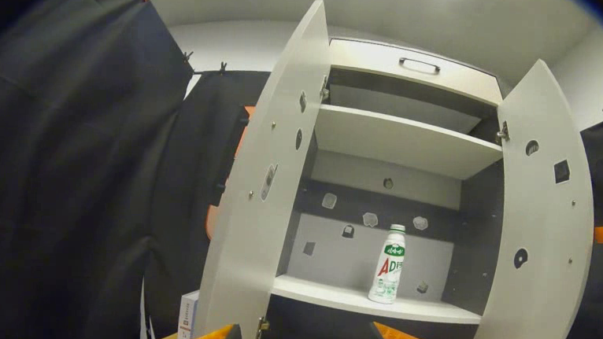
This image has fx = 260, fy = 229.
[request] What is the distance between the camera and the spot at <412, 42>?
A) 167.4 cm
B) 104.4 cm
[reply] A)
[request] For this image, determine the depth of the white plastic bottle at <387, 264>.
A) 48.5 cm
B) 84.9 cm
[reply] A)
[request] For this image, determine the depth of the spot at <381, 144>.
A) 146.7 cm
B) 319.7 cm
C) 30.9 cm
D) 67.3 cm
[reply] D)
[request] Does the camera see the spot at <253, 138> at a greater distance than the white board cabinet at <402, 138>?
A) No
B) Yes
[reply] A)
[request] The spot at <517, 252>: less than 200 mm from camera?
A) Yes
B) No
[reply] B)
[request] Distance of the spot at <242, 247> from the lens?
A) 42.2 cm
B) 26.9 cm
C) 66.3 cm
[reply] B)
